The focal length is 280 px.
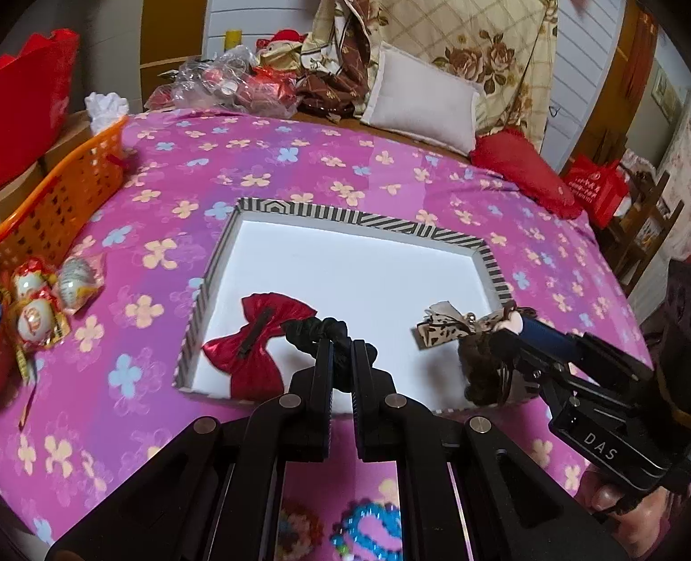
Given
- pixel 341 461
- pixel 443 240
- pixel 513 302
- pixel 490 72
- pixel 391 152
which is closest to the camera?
pixel 341 461

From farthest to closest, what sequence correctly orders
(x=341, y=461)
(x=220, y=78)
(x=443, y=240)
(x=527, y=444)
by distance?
(x=220, y=78) → (x=443, y=240) → (x=527, y=444) → (x=341, y=461)

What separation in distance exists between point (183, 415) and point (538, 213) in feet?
2.701

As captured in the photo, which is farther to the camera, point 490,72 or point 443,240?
point 490,72

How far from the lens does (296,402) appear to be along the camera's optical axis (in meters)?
0.074

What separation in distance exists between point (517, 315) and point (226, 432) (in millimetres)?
184

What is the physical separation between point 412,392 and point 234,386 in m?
0.153

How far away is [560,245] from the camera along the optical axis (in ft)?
1.676

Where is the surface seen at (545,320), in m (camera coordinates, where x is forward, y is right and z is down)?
(0.334, 0.305, 0.060)

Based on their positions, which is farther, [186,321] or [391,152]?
[391,152]

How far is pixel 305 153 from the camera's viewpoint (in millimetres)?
464

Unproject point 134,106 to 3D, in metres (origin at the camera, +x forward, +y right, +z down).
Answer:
(0.807, -0.991, -0.831)

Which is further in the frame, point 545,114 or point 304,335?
point 545,114

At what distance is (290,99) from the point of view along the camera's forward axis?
26.69 inches

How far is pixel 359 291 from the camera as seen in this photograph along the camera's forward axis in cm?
29.1

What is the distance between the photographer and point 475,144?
2.631 feet

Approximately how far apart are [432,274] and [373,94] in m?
0.735

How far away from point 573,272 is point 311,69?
0.908 m

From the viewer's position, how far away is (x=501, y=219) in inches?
19.45

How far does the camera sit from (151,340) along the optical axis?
8.03 inches

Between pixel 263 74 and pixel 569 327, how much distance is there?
0.998 metres

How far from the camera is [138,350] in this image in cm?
19.4

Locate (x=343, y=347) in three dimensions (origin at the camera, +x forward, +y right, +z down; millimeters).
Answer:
(124, -1, 31)
